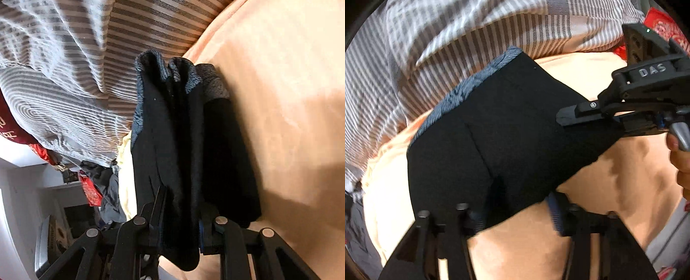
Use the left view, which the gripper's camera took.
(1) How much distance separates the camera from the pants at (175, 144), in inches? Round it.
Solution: Somewhere near 4 in.
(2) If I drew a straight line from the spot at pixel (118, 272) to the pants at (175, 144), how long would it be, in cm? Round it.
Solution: Somewhere around 8 cm.
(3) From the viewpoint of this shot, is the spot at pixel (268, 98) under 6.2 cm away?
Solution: no
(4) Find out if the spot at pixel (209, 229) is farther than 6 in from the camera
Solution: no
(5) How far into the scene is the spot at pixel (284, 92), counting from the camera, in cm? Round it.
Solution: It's roughly 9 cm from the lens.
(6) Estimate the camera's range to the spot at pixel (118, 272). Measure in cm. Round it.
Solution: It's about 4 cm away.
